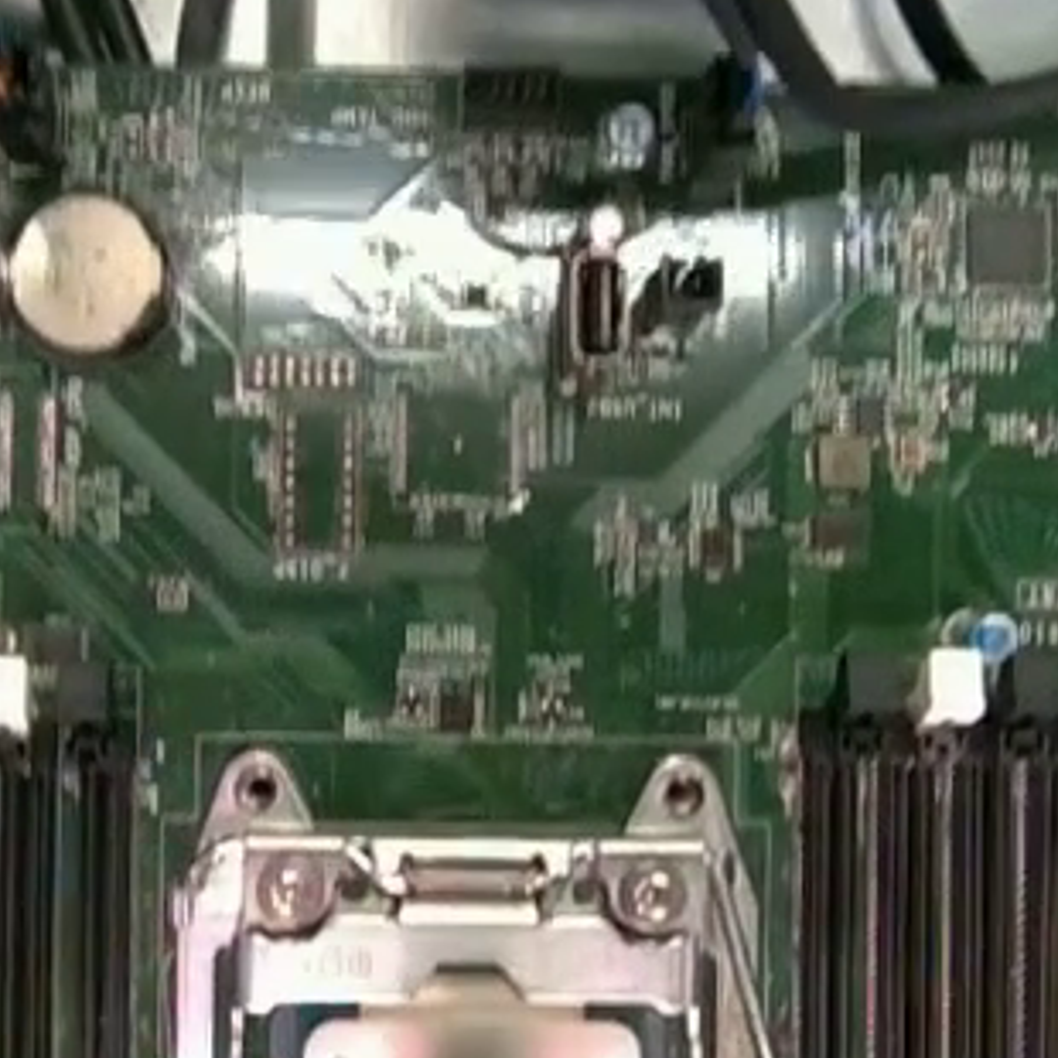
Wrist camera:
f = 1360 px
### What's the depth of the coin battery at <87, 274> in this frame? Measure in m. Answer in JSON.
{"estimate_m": 0.172}

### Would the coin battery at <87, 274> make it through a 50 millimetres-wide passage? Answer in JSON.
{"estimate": true}

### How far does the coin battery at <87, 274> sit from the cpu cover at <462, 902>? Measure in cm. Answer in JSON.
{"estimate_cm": 9.3}

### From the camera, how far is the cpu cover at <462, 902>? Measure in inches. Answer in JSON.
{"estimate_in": 6.7}

